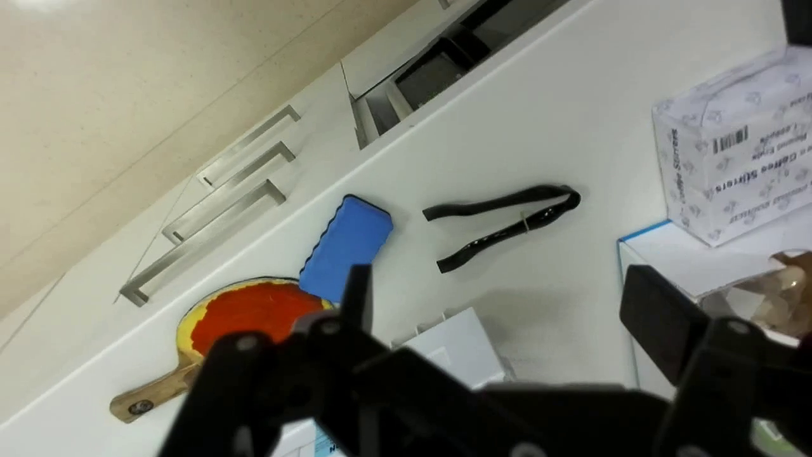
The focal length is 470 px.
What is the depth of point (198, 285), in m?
0.47
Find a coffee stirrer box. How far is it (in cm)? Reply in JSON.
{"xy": [736, 152], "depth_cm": 42.0}
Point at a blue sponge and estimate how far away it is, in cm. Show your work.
Location: (346, 247)
Opposite edges: (321, 236), (368, 264)
Span in the image = √((368 - 321)² + (264 - 236)²) = 55 px
Real span ≈ 5.4 cm
Distance from the camera = focal length · real span / span in the image = 470 · 5.4 / 55 = 46.1 cm
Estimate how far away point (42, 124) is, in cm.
118.3
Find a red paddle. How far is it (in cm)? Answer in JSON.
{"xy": [254, 317], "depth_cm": 48.1}
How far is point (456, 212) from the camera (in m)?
0.46
